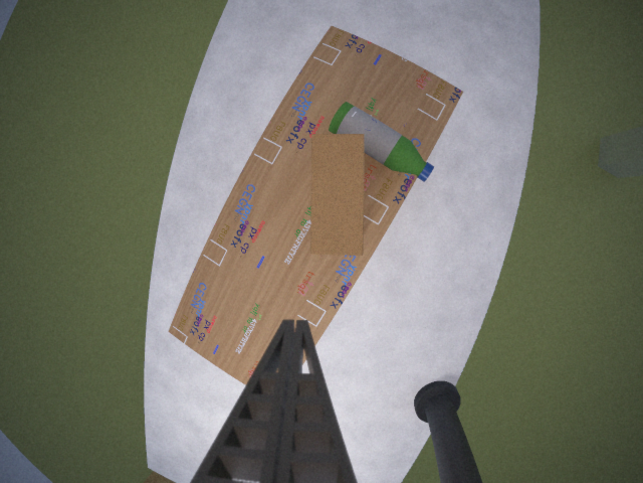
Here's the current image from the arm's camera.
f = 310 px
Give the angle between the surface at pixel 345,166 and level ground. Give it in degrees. 0°
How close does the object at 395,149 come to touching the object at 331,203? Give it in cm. 0.8 cm
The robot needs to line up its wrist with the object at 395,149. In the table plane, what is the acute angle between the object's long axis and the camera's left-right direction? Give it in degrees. 33°
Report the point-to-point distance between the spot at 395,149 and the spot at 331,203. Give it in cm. 17.4 cm
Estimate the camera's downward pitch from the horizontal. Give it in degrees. 81°
